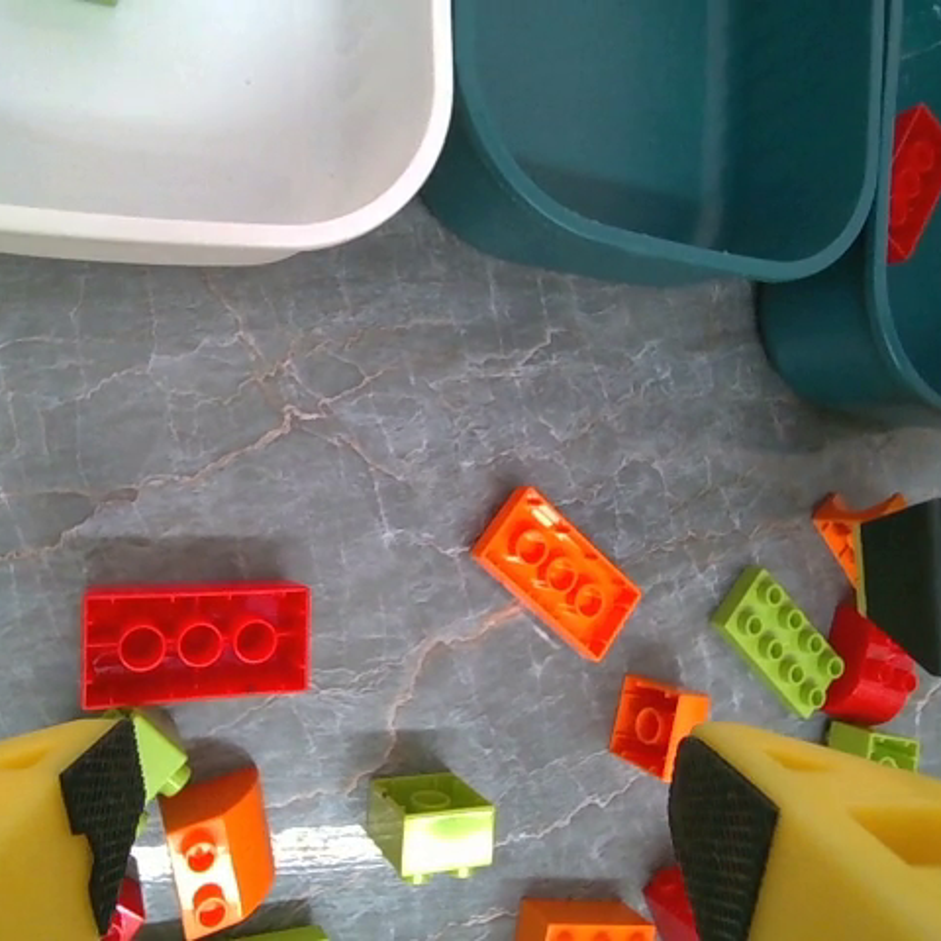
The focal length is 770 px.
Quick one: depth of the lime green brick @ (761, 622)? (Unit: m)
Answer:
0.313
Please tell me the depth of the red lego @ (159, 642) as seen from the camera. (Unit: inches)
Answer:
8.5
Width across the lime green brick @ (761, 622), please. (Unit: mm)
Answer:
31
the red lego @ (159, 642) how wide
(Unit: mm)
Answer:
33
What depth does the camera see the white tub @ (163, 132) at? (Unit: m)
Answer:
0.238
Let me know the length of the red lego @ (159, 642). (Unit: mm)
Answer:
63
